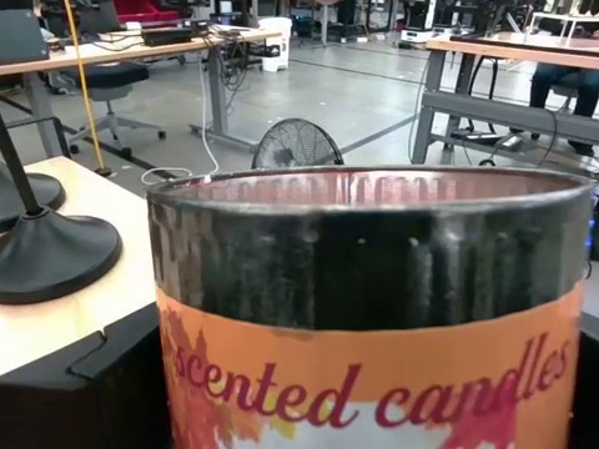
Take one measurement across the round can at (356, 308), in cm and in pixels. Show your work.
Real size ≈ 6.8 cm
Endpoints: (159, 308), (579, 308)
Apparent size = 579 − 159 = 420 px
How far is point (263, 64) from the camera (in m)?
4.635
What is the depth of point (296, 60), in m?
5.142
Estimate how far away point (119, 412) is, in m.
0.065
